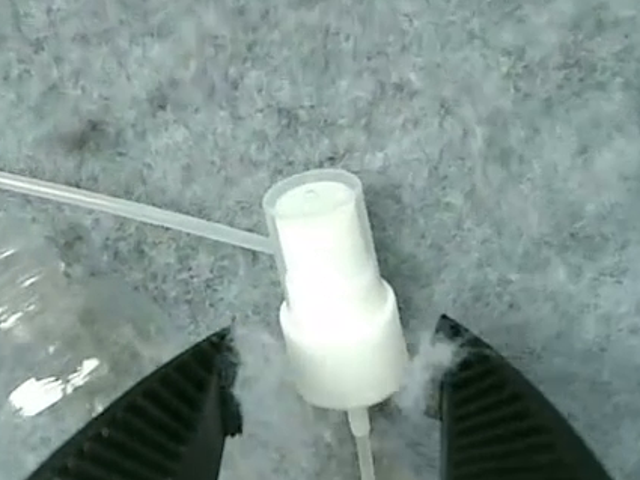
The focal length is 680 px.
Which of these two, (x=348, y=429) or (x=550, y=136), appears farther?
(x=348, y=429)

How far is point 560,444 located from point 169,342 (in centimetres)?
8.3

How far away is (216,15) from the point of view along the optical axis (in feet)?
0.409

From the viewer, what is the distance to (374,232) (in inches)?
5.45

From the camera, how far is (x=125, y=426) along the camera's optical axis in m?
0.102

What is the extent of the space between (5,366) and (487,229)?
10.8 centimetres

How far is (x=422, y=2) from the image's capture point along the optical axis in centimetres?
12.5

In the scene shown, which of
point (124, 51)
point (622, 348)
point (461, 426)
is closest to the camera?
point (461, 426)

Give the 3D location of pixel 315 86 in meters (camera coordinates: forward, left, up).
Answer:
(0.129, 0.001, 0.029)

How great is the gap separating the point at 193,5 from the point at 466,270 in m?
0.074

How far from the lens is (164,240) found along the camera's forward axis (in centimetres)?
13.9

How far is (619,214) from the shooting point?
0.454ft

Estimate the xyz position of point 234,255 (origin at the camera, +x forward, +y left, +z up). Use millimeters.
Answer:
(140, 18, -3)

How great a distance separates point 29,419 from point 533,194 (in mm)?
120

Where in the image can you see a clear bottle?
[23, 322]

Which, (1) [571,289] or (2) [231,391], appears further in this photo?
(1) [571,289]

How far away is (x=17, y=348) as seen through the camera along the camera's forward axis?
5.77 inches

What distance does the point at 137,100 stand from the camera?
12.9 cm
